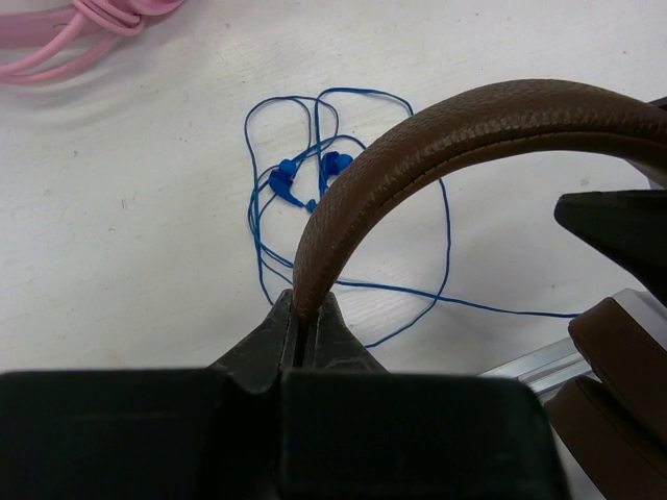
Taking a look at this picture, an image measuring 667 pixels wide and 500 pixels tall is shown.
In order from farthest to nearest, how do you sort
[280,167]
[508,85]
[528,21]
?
[528,21] > [280,167] > [508,85]

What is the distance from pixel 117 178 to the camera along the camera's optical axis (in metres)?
0.27

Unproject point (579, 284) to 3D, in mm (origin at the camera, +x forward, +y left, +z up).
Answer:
(306, -192, -23)

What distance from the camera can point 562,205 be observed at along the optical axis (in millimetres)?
132

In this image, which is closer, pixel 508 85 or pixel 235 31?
pixel 508 85

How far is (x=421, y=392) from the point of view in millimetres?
33

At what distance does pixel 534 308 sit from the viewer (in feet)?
1.00

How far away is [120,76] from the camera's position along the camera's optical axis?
0.881 ft

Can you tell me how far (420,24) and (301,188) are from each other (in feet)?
0.47

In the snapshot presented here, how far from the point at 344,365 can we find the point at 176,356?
0.761 feet

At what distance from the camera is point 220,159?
0.28 m

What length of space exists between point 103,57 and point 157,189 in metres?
0.09

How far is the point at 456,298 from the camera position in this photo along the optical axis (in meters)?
0.30

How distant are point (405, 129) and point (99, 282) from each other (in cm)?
24.8

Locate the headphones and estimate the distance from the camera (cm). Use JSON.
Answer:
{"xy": [458, 125], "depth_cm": 9.4}

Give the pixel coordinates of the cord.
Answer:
[448,234]

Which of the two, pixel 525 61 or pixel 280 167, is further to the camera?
pixel 525 61

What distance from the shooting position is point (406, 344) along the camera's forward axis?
0.971 ft

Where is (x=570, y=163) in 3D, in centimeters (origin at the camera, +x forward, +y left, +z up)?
(30.1, -18.2, 6.8)

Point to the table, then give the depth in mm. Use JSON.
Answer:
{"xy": [125, 219], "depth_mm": 273}
